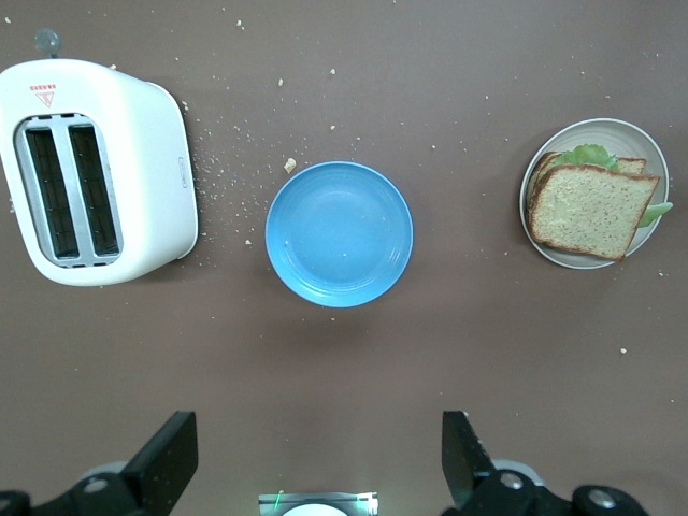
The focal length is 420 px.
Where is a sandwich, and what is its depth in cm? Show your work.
Pixel: (588, 196)
Edge pixels: (527, 185), (660, 215)
Apparent size = √((660 - 527)² + (215 - 185)²) = 136 px
True size ≈ 17.6 cm
Depth = focal length · true size / apparent size = 420 · 17.6 / 136 = 54.4 cm
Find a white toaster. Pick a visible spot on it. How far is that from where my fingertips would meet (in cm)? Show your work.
Where the fingertips would meet: pixel (321, 420), depth ≈ 16.4 cm
White toaster: pixel (94, 149), depth ≈ 42.5 cm
Forward = object depth - fingertip depth = 42.5 - 16.4 = 26.1 cm
Right of the fingertips ≈ -25.1 cm
Down from the fingertips ≈ -17.8 cm
Distance = √(forward² + right² + down²) = √(26.1² + (-25.1)² + (-17.8)²) = 40.3 cm
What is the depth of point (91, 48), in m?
0.526
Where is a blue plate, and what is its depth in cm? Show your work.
Pixel: (340, 226)
Edge pixels: (266, 234), (412, 234)
Apparent size = 412 - 266 = 146 px
True size ≈ 19.6 cm
Depth = focal length · true size / apparent size = 420 · 19.6 / 146 = 56.4 cm
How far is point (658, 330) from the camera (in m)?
0.620
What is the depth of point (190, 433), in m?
0.146
